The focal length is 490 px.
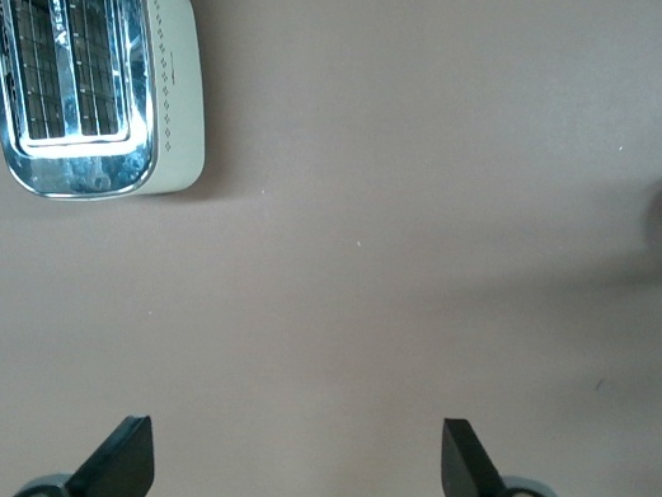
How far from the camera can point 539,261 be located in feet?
2.05

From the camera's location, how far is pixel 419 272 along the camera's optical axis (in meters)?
0.63

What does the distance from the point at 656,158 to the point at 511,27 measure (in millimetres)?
238

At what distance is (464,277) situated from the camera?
2.074 ft

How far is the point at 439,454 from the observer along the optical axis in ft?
2.19

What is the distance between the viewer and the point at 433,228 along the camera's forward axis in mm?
626

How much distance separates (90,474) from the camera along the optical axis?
0.374 ft

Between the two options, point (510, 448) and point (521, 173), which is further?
point (510, 448)

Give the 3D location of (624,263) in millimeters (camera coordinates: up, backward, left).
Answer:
(-19, -619, -370)

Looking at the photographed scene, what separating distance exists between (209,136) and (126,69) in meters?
0.18

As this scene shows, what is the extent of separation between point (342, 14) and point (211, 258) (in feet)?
1.13

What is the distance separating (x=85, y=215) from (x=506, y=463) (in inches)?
25.90

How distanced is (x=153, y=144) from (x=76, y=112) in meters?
0.08

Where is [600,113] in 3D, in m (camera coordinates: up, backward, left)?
(0.162, -0.597, -0.325)

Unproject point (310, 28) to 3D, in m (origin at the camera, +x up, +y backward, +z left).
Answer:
(0.266, -0.601, 0.025)

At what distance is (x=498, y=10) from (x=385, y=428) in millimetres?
547

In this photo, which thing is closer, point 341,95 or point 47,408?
point 341,95

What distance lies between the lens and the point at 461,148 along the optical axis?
611mm

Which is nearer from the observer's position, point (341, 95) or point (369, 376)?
point (341, 95)

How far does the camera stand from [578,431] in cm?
65.3

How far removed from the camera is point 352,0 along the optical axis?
0.59 m
